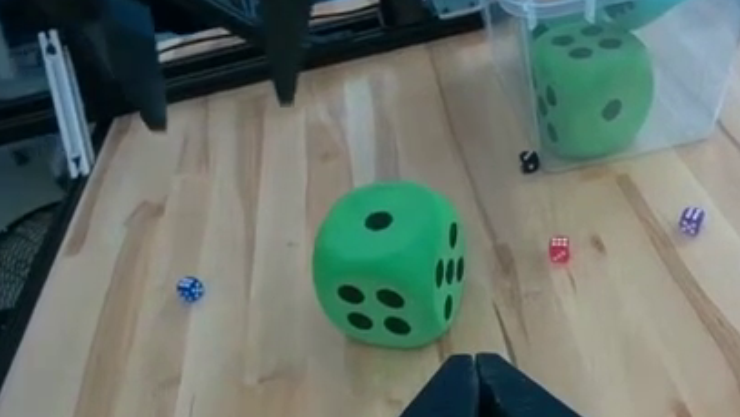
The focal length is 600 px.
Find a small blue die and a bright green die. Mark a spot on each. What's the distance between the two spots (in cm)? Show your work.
Small blue die: at (190, 288), depth ~ 45.4 cm
Bright green die: at (391, 244), depth ~ 34.3 cm
Gap across the image ~ 16.4 cm
Depth gap = 45.4 - 34.3 = 11.1 cm
Total distance = sqrt(gap across the image**2 + depth gap**2) = sqrt(16.4**2 + 11.1**2) = 19.8 cm
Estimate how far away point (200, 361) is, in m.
0.413
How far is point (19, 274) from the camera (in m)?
1.121
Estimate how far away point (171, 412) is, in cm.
38.8
